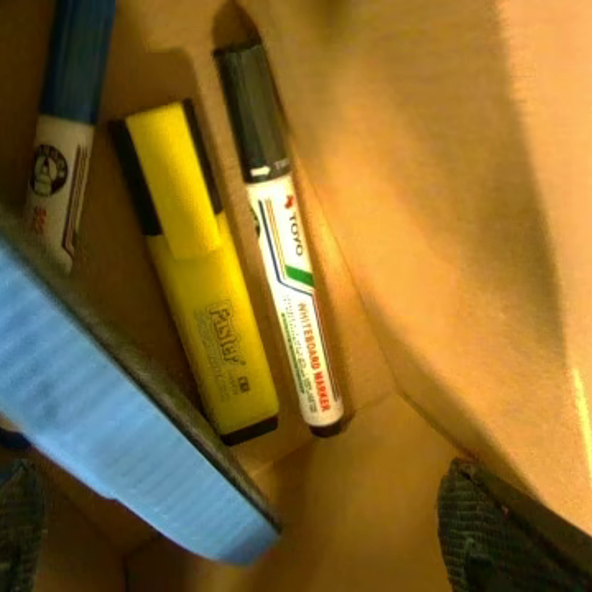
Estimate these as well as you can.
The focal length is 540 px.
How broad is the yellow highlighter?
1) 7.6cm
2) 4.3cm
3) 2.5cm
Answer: 3
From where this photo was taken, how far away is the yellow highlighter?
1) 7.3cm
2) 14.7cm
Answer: 2
